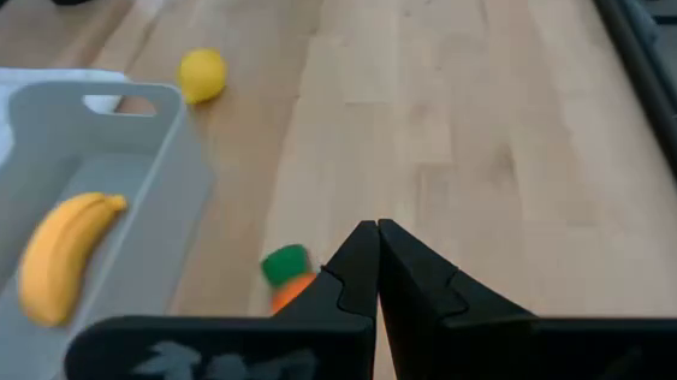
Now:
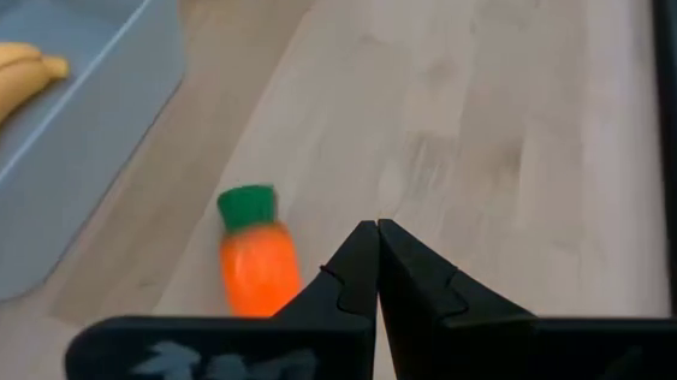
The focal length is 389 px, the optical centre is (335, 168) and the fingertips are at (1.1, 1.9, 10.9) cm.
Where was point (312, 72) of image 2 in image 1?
[312, 144]
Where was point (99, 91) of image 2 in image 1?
[152, 208]
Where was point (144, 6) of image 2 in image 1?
[170, 135]
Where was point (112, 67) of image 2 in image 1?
[157, 187]
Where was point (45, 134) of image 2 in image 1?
[122, 248]
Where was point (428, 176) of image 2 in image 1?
[434, 199]
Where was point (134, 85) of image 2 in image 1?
[176, 197]
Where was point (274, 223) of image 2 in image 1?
[311, 271]
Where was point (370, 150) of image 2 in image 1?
[378, 192]
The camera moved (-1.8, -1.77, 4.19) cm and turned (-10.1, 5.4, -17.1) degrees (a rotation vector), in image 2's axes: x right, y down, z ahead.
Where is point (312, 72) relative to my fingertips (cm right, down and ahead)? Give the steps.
Match in image 1: (312, 144)
Lens distortion: small
Corrected for the turn = (312, 144) rotated by (10.1, -5.4, 17.1) degrees = (293, 63)
Parallax in x = 293 - 312 = -19 px
Pixels from centre = 293 - 335 = -42 px
Depth = (focal length · move right - pixels from centre · move ahead) / parallax = (389 · (-1.8) - (-42) · 4.19) / (-19) = (-700.2 - (-175.98)) / (-19) = -524.22 / (-19) = 27.6 cm
Right of the camera = (x - centre x) · depth / focal length = (312 - 335) · 27.6 / 389 = -1.6 cm
Down from the camera = (y - centre y) · depth / focal length = (72 - 168) · 27.6 / 389 = -6.8 cm
From the fingertips = (right, down, depth) - fingertips = (-1.6, -6.8, 27.6) - (1.1, 1.9, 10.9) = (-2.7, -8.7, 16.7) cm
Between the fingers? no
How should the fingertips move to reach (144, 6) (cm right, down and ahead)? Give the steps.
Match in image 1: (170, 135)
Lens distortion: small
Corrected for the turn = (170, 135) rotated by (10.1, -5.4, 17.1) degrees = (146, 4)
Parallax in x = 146 - 144 = 2 px, too small to triangulate
Depth by eye ≈ 19.1 cm
Right of the camera = (x - centre x) · depth / focal length = (144 - 335) · 19.1 / 389 = -9.4 cm
Down from the camera = (y - centre y) · depth / focal length = (6 - 168) · 19.1 / 389 = -8.0 cm
From the fingertips = (right, down, depth) - fingertips = (-9.4, -8.0, 19.1) - (1.1, 1.9, 10.9) = (-10.5, -9.9, 8.2) cm
Between the fingers? no
